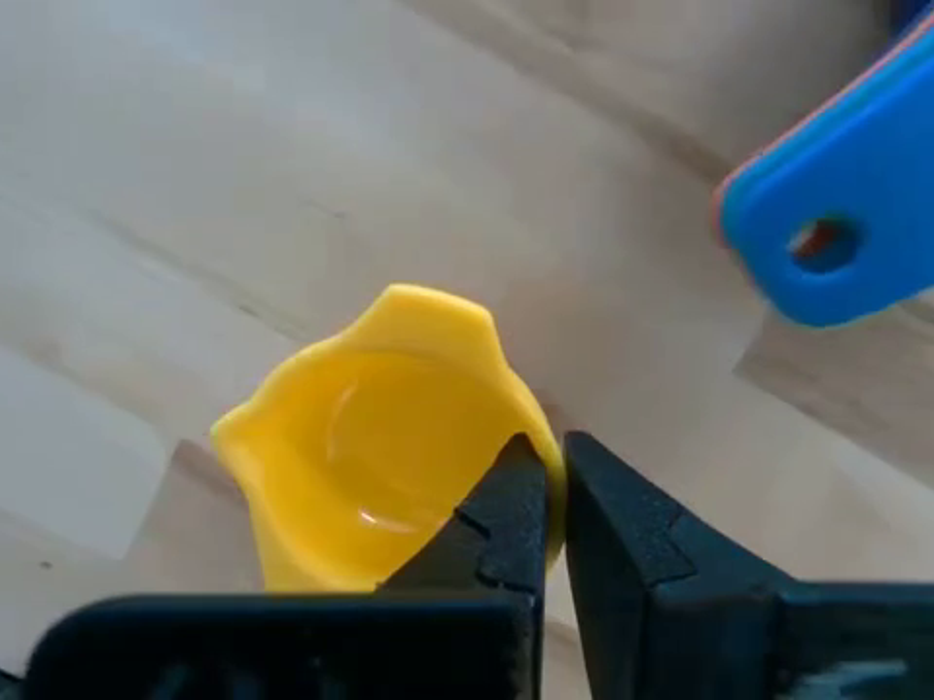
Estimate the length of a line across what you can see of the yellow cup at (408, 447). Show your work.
Real span ≈ 5.6 cm
Edge pixels: (250, 505), (535, 402)
Span in the image = √((535 − 250)² + (505 − 402)²) = 303 px
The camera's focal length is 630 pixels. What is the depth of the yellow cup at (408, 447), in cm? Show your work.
Depth = focal length × real span ÷ span in the image = 630 × 5.6 ÷ 303 = 11.6 cm
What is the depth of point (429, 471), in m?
0.124
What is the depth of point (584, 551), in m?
0.083
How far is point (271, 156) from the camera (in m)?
0.153
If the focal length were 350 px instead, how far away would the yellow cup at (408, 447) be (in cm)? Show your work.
Depth = focal length × real span ÷ span in the image = 350 × 5.6 ÷ 303 = 6.5 cm
